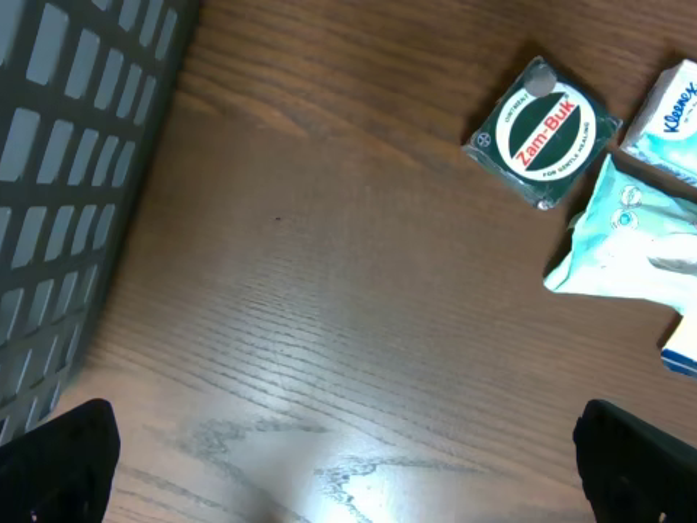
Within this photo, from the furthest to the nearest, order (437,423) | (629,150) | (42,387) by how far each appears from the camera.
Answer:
(437,423), (629,150), (42,387)

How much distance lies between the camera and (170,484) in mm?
323

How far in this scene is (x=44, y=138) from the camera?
174mm

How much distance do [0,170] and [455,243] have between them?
9.23 inches

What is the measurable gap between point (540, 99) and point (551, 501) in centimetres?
25.5

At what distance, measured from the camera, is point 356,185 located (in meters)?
0.299

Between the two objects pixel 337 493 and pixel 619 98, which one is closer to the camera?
pixel 619 98

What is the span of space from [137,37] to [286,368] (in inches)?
8.15

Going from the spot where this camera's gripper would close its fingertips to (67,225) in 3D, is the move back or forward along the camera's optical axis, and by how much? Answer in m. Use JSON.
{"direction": "forward", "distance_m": 0.119}

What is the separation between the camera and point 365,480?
1.036 feet

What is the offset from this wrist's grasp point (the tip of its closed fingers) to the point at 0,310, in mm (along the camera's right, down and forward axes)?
(-138, -14, 91)

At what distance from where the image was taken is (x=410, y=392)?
0.309 meters

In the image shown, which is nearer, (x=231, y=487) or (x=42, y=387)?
(x=42, y=387)

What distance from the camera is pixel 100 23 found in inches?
7.20

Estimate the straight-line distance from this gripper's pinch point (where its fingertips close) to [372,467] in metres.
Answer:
0.244

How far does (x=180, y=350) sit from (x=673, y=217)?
30.8 cm

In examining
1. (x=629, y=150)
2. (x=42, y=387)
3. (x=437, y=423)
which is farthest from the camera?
(x=437, y=423)

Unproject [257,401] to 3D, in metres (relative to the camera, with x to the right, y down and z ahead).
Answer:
(-0.061, 0.094, 0.315)

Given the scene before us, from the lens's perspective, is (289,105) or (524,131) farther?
(289,105)

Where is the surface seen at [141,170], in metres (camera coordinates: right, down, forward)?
(-0.126, -0.055, 0.283)

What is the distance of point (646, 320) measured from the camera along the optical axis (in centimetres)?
29.7

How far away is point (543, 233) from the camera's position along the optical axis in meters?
0.296

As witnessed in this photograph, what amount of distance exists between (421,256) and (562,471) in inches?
6.68

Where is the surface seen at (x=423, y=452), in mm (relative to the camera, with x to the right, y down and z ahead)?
(49, 126, 312)

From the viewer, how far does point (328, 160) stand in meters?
0.298

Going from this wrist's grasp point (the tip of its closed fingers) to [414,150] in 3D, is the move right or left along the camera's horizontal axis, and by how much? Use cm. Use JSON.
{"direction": "right", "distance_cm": 4.3}

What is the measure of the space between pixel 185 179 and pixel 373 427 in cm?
20.4
